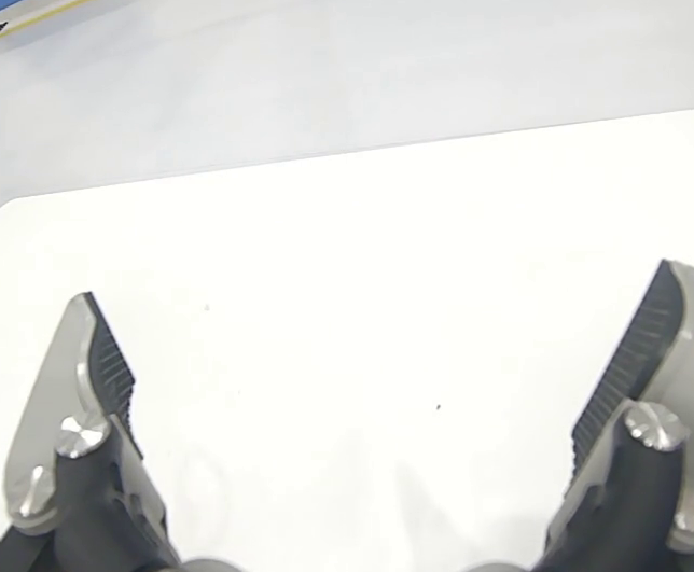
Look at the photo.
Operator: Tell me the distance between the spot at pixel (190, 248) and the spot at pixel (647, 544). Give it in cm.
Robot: 54.7 centimeters
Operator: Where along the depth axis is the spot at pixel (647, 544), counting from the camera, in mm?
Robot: Maybe 67 millimeters.
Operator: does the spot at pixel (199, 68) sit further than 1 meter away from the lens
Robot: yes
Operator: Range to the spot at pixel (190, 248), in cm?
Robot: About 56.8 centimeters.
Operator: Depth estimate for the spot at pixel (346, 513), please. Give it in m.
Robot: Looks like 0.355 meters.
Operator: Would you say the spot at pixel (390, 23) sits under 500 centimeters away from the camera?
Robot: yes
